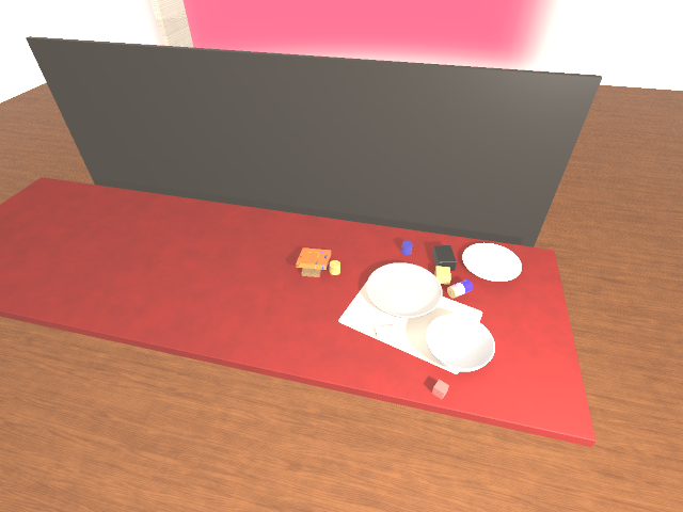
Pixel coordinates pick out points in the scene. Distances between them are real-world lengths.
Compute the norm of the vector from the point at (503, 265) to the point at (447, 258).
17.1 centimetres
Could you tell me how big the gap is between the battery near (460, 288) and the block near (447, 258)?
5.8 centimetres
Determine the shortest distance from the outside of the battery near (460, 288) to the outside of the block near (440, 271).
2.0 centimetres
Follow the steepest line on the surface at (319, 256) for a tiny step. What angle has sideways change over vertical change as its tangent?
77°
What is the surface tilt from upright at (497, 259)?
88°
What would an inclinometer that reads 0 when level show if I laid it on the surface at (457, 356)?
0°
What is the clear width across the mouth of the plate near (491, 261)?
16.3 centimetres
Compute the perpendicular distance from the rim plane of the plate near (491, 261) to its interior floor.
1.2 centimetres
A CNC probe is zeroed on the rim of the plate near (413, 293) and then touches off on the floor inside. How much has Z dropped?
2.0 centimetres
